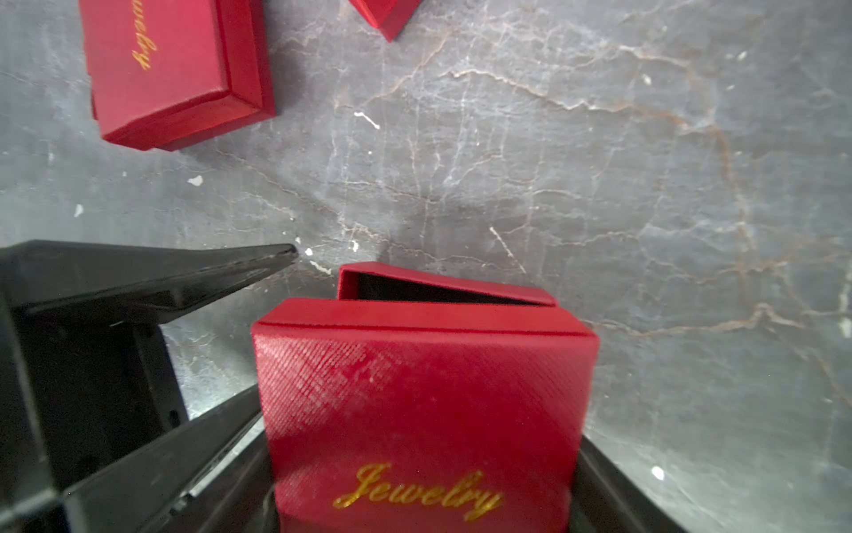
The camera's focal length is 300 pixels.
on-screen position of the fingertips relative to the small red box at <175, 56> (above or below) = below
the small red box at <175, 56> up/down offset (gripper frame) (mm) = 106 up
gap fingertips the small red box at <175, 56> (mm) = 178
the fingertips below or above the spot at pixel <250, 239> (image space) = below
